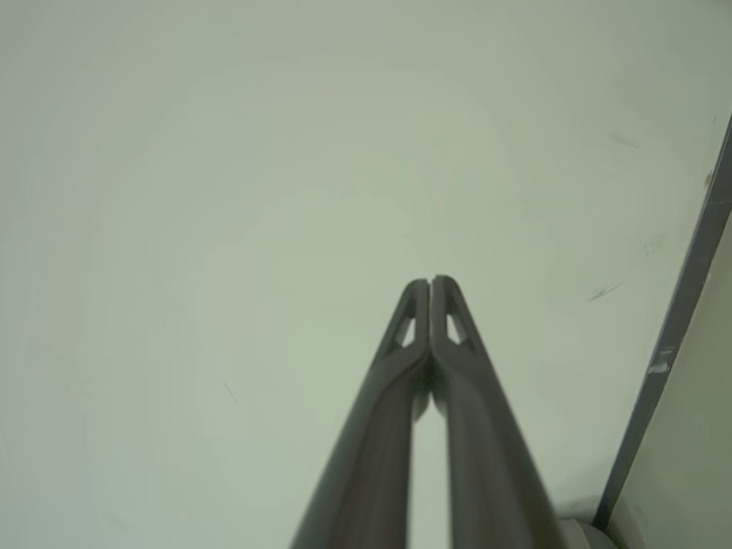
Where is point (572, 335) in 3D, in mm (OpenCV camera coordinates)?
(352, 103, 701)

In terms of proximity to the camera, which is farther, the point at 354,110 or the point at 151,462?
the point at 151,462

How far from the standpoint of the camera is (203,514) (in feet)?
3.285

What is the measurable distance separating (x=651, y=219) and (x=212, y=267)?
0.616 m

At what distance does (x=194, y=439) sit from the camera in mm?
830

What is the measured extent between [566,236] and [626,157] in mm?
127

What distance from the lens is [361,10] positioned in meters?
0.435

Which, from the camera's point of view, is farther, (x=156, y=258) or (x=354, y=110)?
(x=156, y=258)

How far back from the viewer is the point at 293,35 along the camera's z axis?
452mm

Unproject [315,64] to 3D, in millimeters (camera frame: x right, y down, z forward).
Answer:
(-53, -224, 468)

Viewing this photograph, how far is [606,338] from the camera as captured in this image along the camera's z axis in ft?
2.318

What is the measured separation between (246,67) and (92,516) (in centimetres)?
102.2

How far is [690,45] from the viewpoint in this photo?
0.439 meters

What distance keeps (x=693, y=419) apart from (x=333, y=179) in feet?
2.381

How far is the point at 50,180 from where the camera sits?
54.3cm

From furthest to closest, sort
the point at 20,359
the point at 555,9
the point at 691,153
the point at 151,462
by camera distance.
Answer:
the point at 151,462 → the point at 20,359 → the point at 691,153 → the point at 555,9

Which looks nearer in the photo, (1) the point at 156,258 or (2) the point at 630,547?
(1) the point at 156,258

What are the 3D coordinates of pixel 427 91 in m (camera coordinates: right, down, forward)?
(0.070, -0.205, 0.479)

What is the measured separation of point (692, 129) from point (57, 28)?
0.714m

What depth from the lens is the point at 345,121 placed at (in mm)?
503

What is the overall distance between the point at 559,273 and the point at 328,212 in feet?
1.158

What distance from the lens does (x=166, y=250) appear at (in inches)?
23.50

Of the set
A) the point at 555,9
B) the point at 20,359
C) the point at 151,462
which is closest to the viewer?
the point at 555,9
